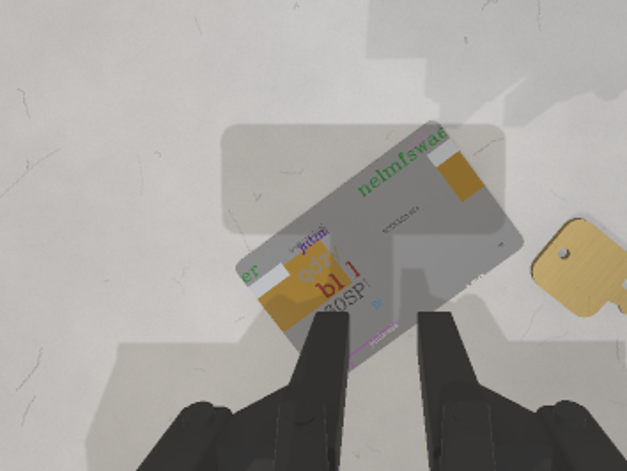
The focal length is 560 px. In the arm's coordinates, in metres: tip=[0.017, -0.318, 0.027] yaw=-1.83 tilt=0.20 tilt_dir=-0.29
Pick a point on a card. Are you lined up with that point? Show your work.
Card: at (383, 245)
Where the gripper would land: (381, 247)
Offset right in the picture ~ 0.001 m
Offset up in the picture ~ 0.001 m
Picture right, in the arm's axes = (cos(yaw), sin(yaw)) = (cos(-1.83), sin(-1.83)) = (-0.256, -0.967)
Picture up, in the arm's axes = (-sin(yaw), cos(yaw)) = (0.967, -0.256)
Move = offset right * picture right + offset up * picture up = 0.001 * (-0.256, -0.967) + 0.001 * (0.967, -0.256) = (0.001, -0.001) m
New position = tip + move = (0.017, -0.318) + (0.001, -0.001) = (0.018, -0.319) m
Length of the move = sqrt(0.001**2 + (-0.001)**2) = 0.001 m
Lined up (within 0.02 m)? 0.001 < 0.02, so yes
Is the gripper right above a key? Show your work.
Key: at (588, 273)
Where the gripper would land: (381, 247)
Offset right in the picture ~ 0.070 m
Offset up in the picture ~ -0.008 m
Picture right, in the arm's axes = (cos(yaw), sin(yaw)) = (cos(-1.83), sin(-1.83)) = (-0.256, -0.967)
Picture up, in the arm's axes = (-sin(yaw), cos(yaw)) = (0.967, -0.256)
Move = offset right * picture right + offset up * picture up = 0.070 * (-0.256, -0.967) + (-0.008) * (0.967, -0.256) = (-0.026, -0.066) m
New position = tip + move = (0.017, -0.318) + (-0.026, -0.066) = (-0.009, -0.384) m
Length of the move = sqrt((-0.026)**2 + (-0.066)**2) = 0.071 m
Lined up (within 0.02 m)? 0.071 >= 0.02, so no
